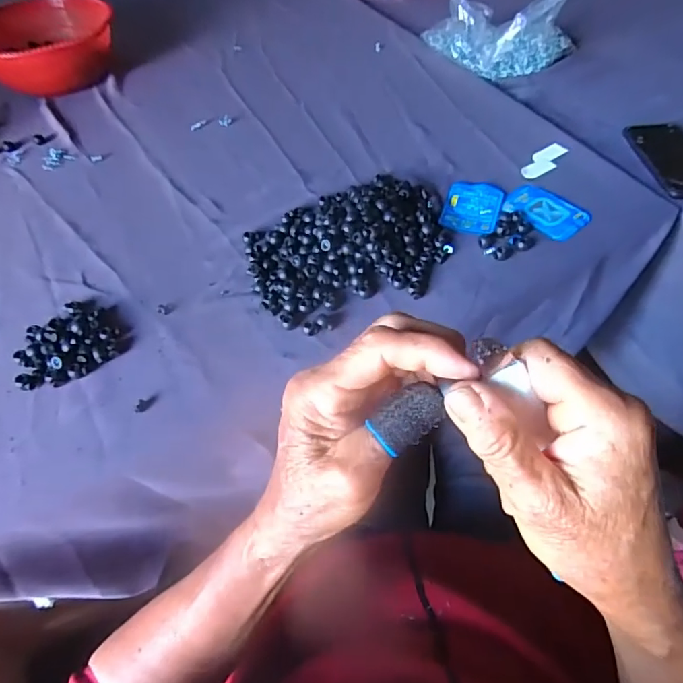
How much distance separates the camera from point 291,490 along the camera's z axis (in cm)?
22.2

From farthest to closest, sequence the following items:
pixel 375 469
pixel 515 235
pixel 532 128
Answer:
pixel 532 128 → pixel 515 235 → pixel 375 469

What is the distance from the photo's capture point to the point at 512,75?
2.817ft

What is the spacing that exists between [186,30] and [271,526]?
3.596ft

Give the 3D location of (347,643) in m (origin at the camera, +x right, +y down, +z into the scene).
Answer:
(0.004, 0.201, 0.330)

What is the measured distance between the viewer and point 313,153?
2.411 ft

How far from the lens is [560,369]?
198mm

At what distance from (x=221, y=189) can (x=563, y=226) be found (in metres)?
0.434

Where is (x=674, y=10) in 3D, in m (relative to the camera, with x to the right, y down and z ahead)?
(0.644, -0.638, 1.004)

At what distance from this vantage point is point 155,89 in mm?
897

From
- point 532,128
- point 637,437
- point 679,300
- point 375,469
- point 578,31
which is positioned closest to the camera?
point 637,437

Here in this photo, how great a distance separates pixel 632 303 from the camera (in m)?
0.721

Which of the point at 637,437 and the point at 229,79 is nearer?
the point at 637,437

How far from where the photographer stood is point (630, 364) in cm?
76.9

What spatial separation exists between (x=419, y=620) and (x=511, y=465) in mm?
197

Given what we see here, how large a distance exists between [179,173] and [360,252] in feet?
1.062

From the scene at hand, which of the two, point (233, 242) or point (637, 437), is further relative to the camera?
point (233, 242)

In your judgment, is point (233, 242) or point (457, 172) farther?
point (457, 172)

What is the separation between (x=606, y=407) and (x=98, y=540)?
1.607 feet

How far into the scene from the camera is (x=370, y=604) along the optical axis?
0.356 m

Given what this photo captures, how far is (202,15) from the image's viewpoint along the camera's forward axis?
108.5 centimetres

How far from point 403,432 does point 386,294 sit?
343 millimetres

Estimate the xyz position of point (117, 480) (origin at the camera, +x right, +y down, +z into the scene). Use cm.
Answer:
(-20.2, 12.6, 46.0)
